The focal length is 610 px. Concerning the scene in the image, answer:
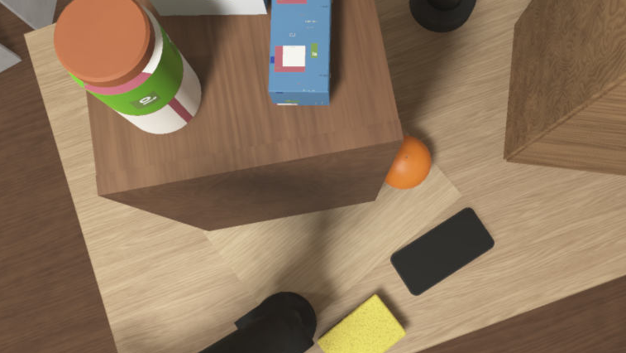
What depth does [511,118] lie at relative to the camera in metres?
0.883

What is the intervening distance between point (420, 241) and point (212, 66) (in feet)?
1.583

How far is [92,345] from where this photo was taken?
1.804m

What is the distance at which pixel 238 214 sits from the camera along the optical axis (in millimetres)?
768

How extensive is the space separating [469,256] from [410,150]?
0.180 metres

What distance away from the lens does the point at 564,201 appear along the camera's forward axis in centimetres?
88.9

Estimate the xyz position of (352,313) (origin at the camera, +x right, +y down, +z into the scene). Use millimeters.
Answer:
(55, 190, 839)

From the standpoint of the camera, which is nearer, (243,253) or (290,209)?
(290,209)

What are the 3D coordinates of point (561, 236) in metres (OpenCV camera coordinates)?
(0.361, 0.087, 0.881)

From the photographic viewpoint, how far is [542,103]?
738 mm

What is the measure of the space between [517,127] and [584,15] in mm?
235

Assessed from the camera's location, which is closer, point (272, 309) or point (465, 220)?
point (272, 309)

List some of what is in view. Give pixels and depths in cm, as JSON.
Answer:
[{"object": "jar", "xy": [126, 60], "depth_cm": 36.7}, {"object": "sponge", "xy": [360, 336], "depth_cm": 83.3}, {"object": "phone", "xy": [442, 251], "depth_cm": 87.7}]

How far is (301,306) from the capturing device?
84.6 centimetres

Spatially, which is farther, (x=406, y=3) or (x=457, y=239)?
(x=406, y=3)

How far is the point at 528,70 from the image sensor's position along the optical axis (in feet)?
2.707

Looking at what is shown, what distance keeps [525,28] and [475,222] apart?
0.286m

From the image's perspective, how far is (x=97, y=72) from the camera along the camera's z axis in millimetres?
367
